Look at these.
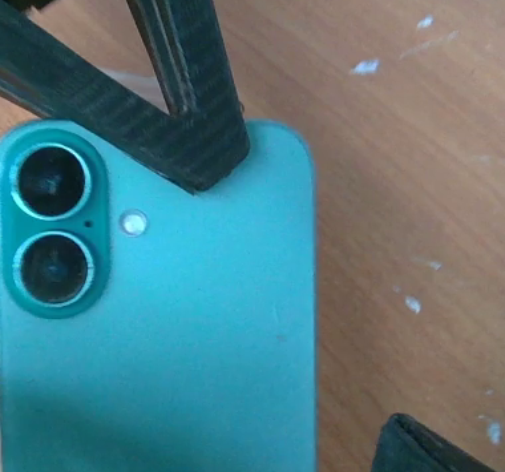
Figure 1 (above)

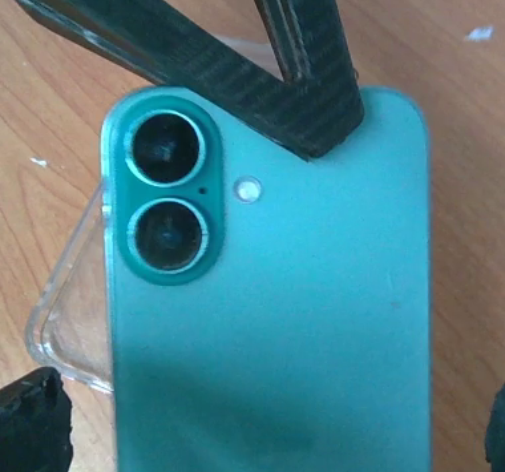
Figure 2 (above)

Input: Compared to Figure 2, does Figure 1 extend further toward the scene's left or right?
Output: right
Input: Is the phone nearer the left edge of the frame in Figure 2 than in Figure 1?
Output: no
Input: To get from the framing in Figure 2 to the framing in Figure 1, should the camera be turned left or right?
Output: right
